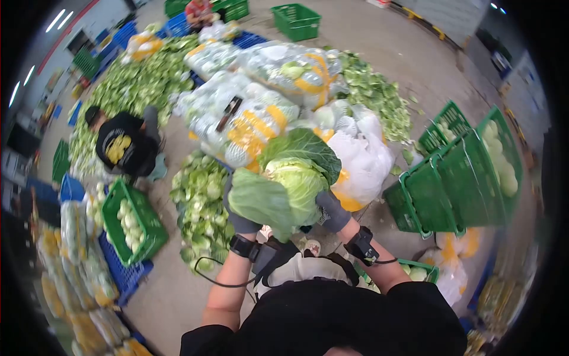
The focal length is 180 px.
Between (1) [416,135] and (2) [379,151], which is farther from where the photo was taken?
(1) [416,135]

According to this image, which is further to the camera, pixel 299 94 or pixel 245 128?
pixel 299 94

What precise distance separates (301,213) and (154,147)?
146.5 cm

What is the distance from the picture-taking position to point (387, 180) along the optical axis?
4.588ft

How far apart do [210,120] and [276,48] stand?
65.8 cm

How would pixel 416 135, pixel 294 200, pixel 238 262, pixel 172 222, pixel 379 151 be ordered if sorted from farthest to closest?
1. pixel 416 135
2. pixel 172 222
3. pixel 379 151
4. pixel 238 262
5. pixel 294 200

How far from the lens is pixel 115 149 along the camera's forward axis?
930mm

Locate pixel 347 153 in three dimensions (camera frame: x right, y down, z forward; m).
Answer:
(0.314, -0.094, 0.791)

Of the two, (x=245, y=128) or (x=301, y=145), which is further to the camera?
(x=245, y=128)

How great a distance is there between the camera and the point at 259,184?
0.280m

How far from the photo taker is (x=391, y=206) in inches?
49.31

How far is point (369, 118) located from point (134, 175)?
1960mm

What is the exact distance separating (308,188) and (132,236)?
5.518ft

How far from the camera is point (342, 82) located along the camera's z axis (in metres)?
1.145

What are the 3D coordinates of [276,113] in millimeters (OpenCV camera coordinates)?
(-12, -307, 886)

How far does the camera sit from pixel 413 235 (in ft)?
3.970

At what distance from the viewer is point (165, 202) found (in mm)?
1438

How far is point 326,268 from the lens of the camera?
39.6 cm

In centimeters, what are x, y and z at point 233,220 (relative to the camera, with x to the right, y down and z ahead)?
(-8.2, 8.3, 31.6)

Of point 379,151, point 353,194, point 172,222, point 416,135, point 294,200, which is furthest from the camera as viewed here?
point 416,135

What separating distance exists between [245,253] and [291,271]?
6.45 inches

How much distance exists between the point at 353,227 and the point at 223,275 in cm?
28.1

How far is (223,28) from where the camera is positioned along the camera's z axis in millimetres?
1730
